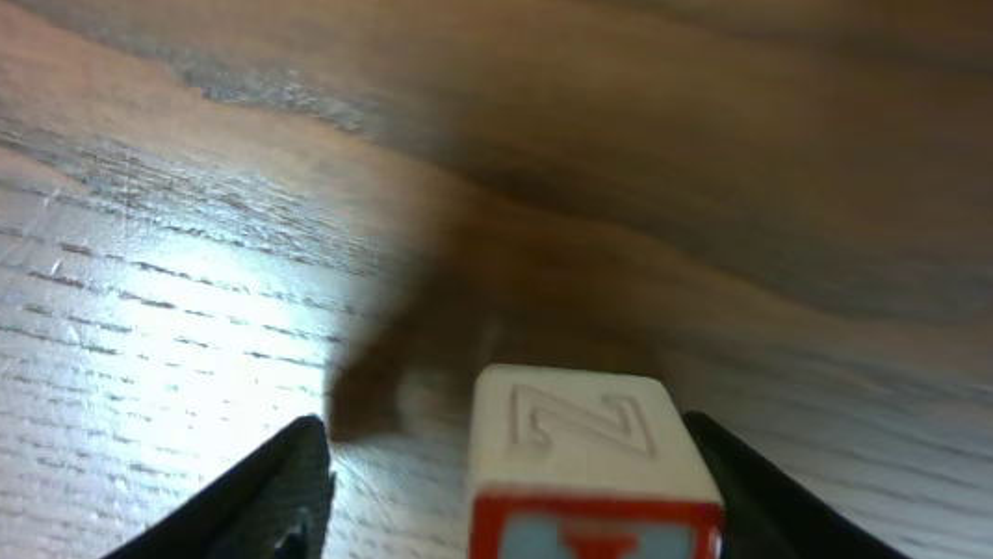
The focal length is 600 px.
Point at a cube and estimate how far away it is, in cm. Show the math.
Location: (594, 494)
Opposite edges: (470, 471), (706, 471)
Size in the image = 706 - 470 = 236 px
True size ≈ 2.9 cm
Distance = focal length · true size / size in the image = 600 · 2.9 / 236 = 7.4 cm
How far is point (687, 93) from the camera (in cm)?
8.7
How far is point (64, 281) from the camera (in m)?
0.095
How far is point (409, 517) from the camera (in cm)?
10.5
